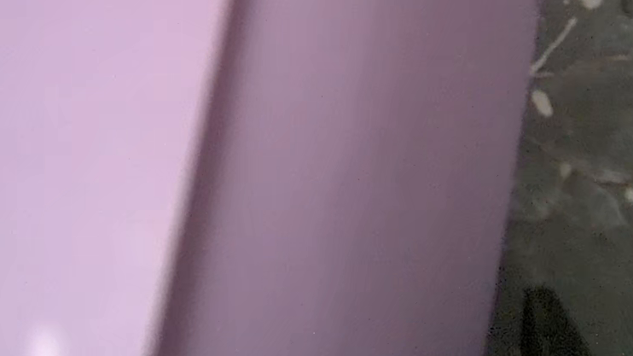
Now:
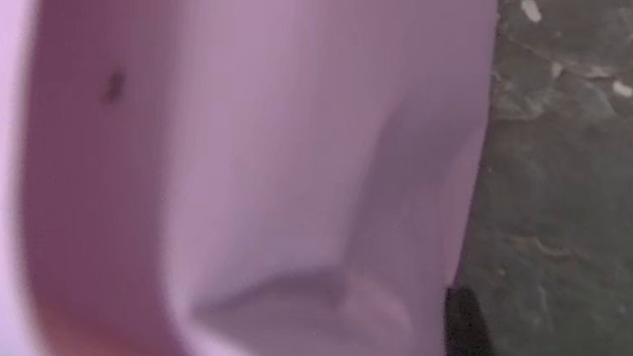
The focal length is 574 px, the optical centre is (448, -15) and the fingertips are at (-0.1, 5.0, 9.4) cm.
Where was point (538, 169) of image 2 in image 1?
[541, 276]
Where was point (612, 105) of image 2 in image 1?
[624, 214]
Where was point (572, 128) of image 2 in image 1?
[580, 235]
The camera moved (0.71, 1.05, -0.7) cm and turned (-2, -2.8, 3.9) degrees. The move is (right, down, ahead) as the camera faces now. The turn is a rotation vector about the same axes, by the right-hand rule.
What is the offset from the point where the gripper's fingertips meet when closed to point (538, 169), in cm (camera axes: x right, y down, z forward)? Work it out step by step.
Match in image 1: (541, 276)
Lens distortion: small
With the camera's turn undone = (541, 276) rotated by (2, 2.8, -3.9) degrees = (587, 246)
Parallax in y = 246 − 169 = 77 px
Pixels from centre = 246 − (-15) = 261 px
Depth = (focal length × move down − pixels from centre × move ahead) ÷ parallax = (574 × 1.05 − 261 × (-0.7)) ÷ 77 = (602.7 − (-182.7)) ÷ 77 = 785.4 ÷ 77 = 10.2 cm
Right of the camera ≈ 1.6 cm
Down from the camera ≈ 3.1 cm
From the fingertips = (right, down, depth) − fingertips = (1.6, 3.1, 10.2) − (-0.1, 5.0, 9.4) = (1.7, -1.9, 0.8) cm
Between the fingers? no
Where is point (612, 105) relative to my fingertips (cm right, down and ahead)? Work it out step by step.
Match in image 1: (624, 214)
Lens distortion: small
With the camera's turn undone = (624, 214) rotated by (2, 2.8, -3.9) degrees = (667, 181)
Parallax in y = 181 − 105 = 76 px
Pixels from centre = 181 − (-15) = 196 px
Depth = (focal length × move down − pixels from centre × move ahead) ÷ parallax = (574 × 1.05 − 196 × (-0.7)) ÷ 76 = (602.7 − (-137.2)) ÷ 76 = 739.9 ÷ 76 = 9.7 cm
Right of the camera = (x − centre x) × depth ÷ focal length = (612 − 448) × 9.7 ÷ 574 = 2.8 cm
Down from the camera = (y − centre y) × depth ÷ focal length = (105 − (-15)) × 9.7 ÷ 574 = 2.0 cm
From the fingertips = (right, down, depth) − fingertips = (2.8, 2.0, 9.7) − (-0.1, 5.0, 9.4) = (2.9, -3.0, 0.3) cm
Between the fingers? no
